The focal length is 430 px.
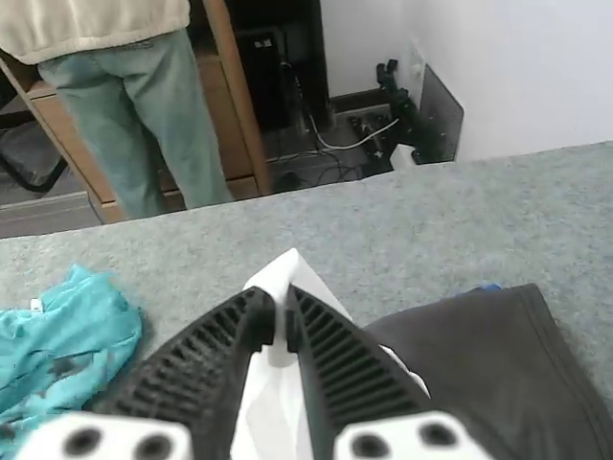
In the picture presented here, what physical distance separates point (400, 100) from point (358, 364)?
1489 millimetres

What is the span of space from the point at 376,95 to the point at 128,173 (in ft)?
3.218

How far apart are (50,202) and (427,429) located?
1.844 metres

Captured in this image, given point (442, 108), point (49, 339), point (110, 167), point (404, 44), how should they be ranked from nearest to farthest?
1. point (49, 339)
2. point (110, 167)
3. point (442, 108)
4. point (404, 44)

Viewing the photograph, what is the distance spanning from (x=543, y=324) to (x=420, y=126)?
1092mm

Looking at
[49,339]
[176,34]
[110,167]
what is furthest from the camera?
[110,167]

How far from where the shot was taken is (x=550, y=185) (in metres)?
0.468

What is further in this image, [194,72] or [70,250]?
[194,72]

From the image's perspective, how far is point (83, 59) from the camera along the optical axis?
0.803 metres

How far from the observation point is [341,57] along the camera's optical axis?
155.2cm

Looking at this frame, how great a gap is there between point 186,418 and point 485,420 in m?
0.324

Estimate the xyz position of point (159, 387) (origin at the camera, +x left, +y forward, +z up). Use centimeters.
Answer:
(2.8, 8.7, -3.3)

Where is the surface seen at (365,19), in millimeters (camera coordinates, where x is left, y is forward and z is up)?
(-214, 1453, 680)

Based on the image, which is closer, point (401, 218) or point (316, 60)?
point (401, 218)

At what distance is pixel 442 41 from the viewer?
1.104 meters

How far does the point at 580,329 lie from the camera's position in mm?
371

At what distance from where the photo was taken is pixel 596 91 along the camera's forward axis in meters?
0.625

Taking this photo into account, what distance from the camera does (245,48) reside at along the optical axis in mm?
1434

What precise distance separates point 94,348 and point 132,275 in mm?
102

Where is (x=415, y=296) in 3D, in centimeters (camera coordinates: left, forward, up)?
(-11.0, 41.8, -6.9)

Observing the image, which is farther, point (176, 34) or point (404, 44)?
point (404, 44)

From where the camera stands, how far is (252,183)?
4.326 feet

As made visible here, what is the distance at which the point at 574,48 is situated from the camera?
64.9 centimetres
